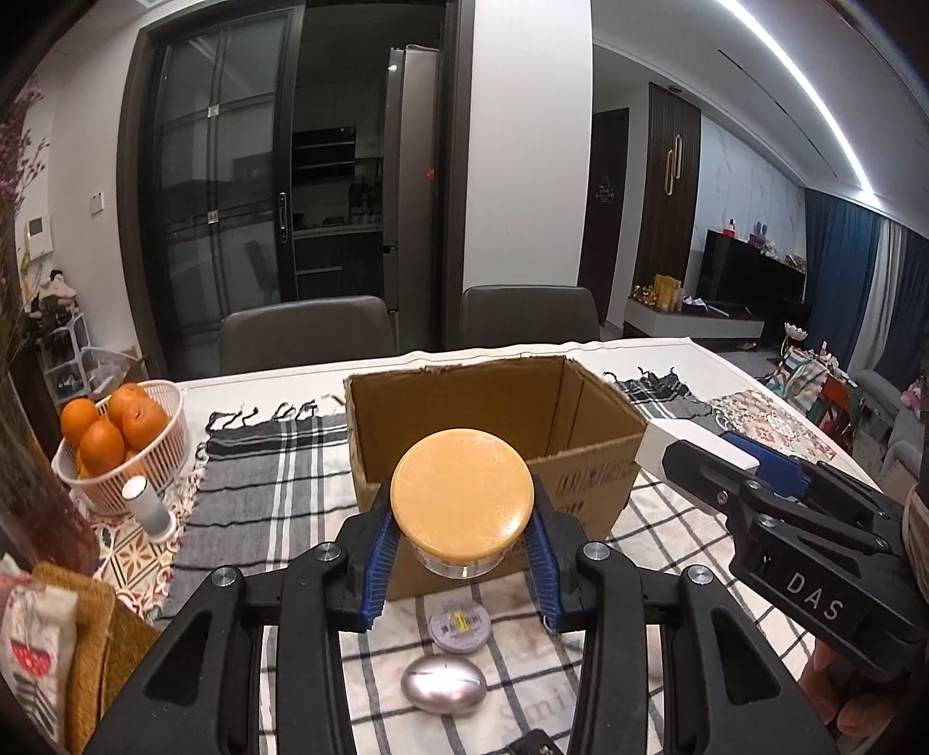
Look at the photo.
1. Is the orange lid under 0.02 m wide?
no
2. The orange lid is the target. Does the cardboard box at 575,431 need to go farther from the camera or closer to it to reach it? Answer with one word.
closer
